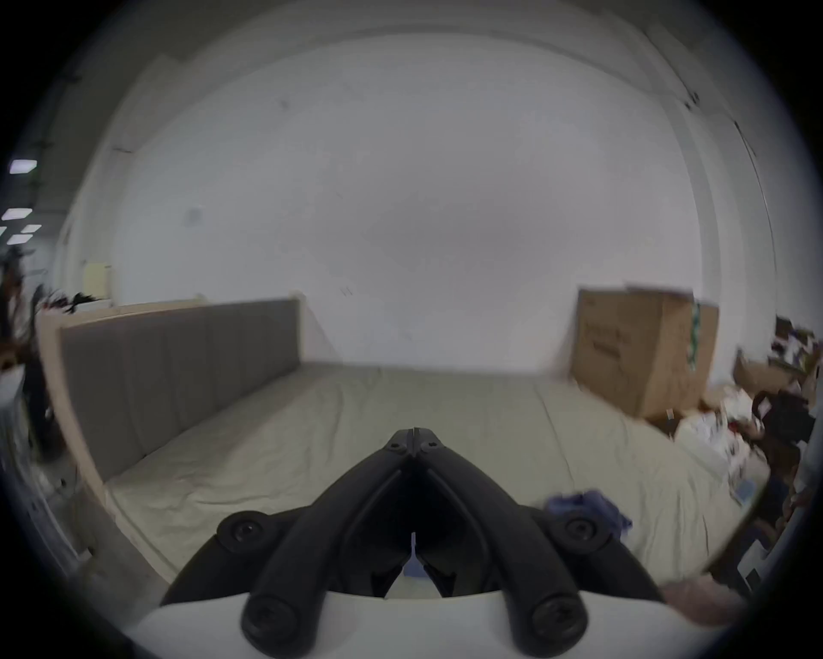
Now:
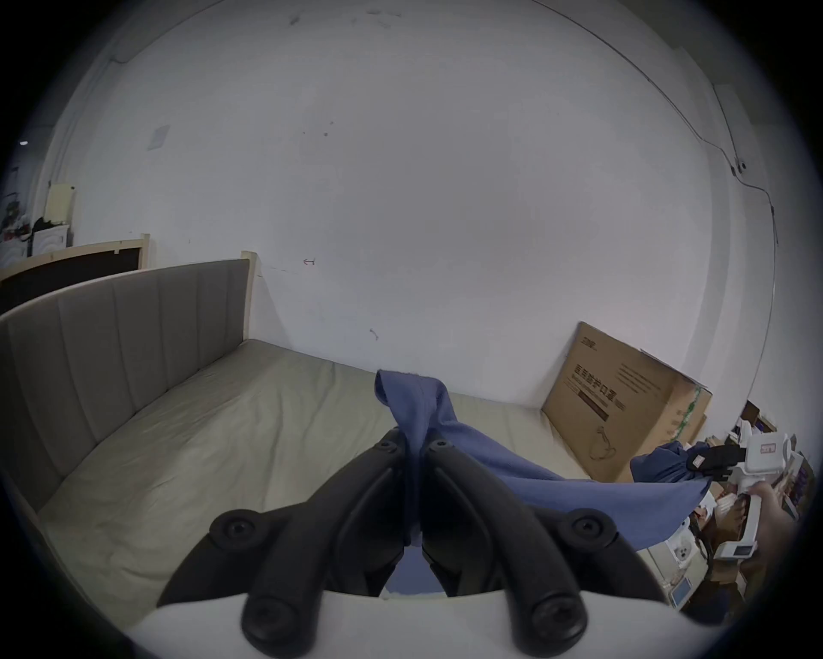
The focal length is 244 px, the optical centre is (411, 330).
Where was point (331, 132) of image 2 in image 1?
[339, 189]
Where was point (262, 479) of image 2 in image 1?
[332, 433]
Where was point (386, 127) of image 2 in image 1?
[379, 176]
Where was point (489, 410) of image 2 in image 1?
[518, 381]
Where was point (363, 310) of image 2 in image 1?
[395, 319]
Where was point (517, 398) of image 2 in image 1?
[542, 369]
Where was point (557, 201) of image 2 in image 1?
[526, 194]
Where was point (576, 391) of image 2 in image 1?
[591, 346]
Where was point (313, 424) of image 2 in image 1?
[368, 401]
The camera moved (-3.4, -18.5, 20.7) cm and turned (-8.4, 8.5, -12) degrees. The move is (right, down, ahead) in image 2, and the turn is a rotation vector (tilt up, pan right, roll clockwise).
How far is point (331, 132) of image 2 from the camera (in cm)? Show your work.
Same point in image 1: (339, 189)
Lens distortion: too large to triangulate
Depth ≈ 74.8 cm
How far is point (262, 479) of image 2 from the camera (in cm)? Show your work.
Same point in image 1: (332, 433)
Lens distortion: too large to triangulate
Depth ≈ 39.9 cm
